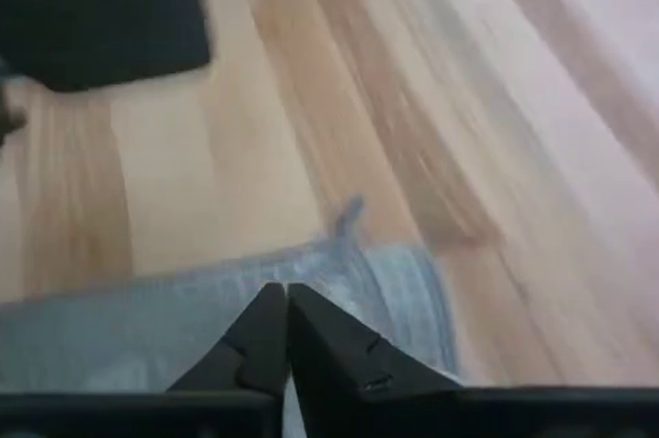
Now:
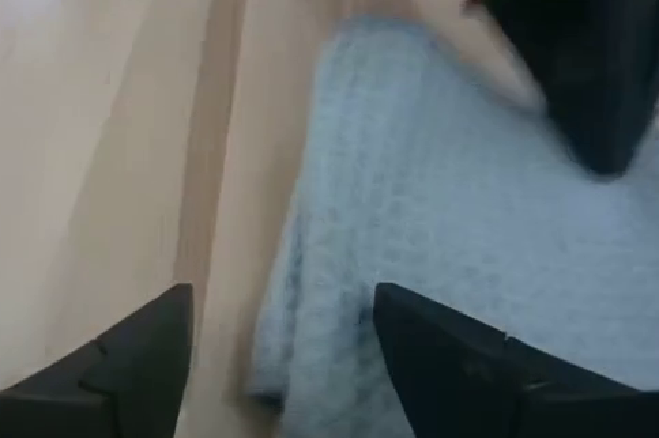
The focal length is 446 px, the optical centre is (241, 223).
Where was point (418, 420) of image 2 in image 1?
on the gripper
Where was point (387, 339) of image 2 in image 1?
on the gripper
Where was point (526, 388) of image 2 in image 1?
on the gripper
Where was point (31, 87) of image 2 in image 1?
out of view
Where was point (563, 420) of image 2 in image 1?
on the gripper
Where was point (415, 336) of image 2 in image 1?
on the gripper
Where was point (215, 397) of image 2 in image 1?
out of view
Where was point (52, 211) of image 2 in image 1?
out of view
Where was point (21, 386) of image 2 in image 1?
on the gripper
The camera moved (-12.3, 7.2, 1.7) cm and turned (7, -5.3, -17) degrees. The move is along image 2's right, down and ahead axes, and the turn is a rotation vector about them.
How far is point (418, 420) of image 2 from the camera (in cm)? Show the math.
Same point in image 1: it moves with the camera, so can't triangulate
Estimated depth ≈ 9.2 cm
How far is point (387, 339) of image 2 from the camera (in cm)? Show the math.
Same point in image 1: it moves with the camera, so can't triangulate
Estimated depth ≈ 10.6 cm
